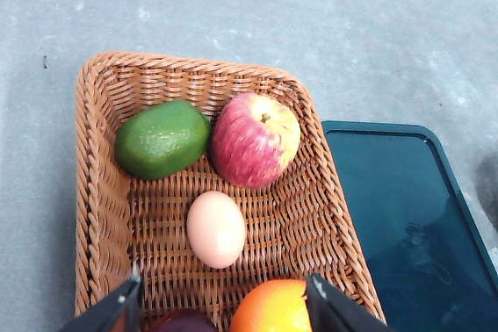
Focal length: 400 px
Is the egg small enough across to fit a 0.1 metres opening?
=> yes
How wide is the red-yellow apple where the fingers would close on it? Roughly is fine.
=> approximately 0.07 metres
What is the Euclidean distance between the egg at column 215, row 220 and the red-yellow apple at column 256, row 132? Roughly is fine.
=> approximately 0.07 metres
